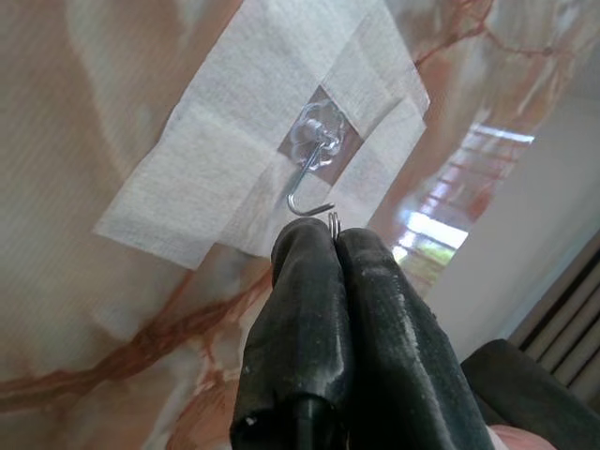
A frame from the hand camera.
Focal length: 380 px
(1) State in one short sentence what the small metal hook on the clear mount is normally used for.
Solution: It is normally used for hanging light items on a wall or other smooth surface.
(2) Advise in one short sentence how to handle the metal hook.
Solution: Grip the thin metal wire gently and avoid yanking it, so its clear mount stays stuck to the surface.
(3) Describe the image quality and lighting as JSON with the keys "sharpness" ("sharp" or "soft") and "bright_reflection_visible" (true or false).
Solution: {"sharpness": "soft", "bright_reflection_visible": true}
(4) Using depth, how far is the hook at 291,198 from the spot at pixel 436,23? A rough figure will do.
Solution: The distance is about 84mm.
